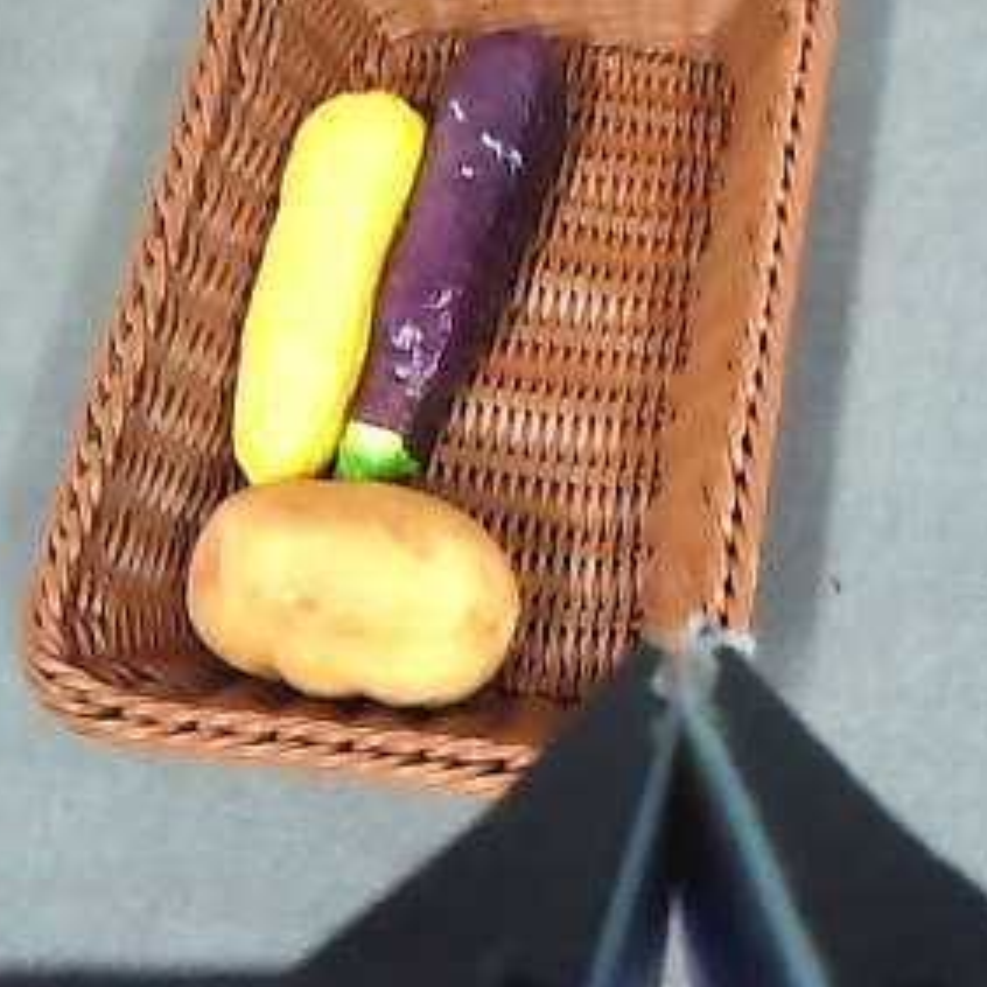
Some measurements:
[request] Do you know how wide the orange-brown potato is?
[reply] 5.9 centimetres.
[request] From the camera, how far is the orange-brown potato?
[reply] 42.2 centimetres.
[request] Give the true size of the orange-brown potato along its longest axis.
[reply] 9.2 centimetres.
[request] Judging from the image, how far is the orange-brown potato seen at (351, 589) from the purple eggplant seen at (456, 246)?
[reply] 11.5 centimetres.
